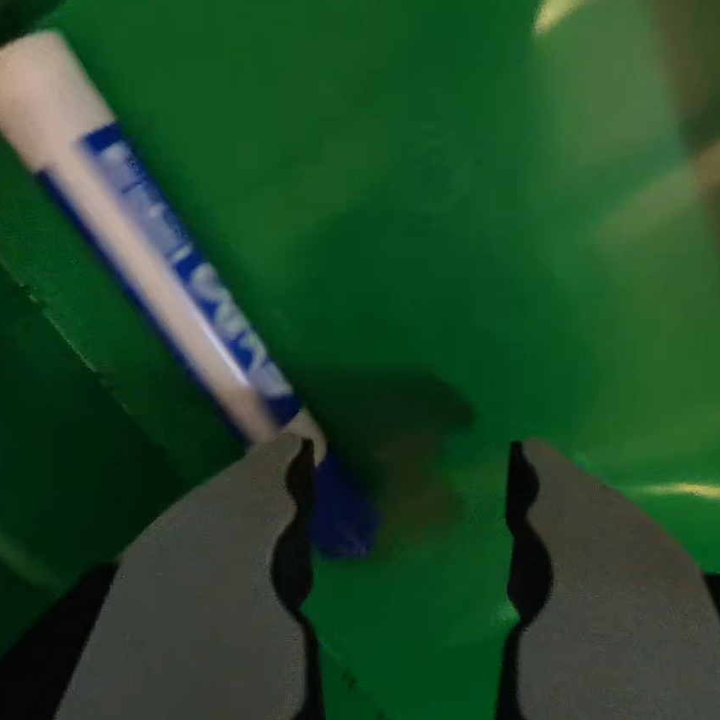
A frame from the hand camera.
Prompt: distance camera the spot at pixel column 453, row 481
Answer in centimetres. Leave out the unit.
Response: 17

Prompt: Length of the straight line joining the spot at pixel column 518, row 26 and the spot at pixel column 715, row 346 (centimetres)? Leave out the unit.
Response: 8

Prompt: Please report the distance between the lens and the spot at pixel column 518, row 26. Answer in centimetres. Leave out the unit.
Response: 13

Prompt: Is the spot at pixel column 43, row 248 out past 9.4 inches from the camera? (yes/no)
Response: No

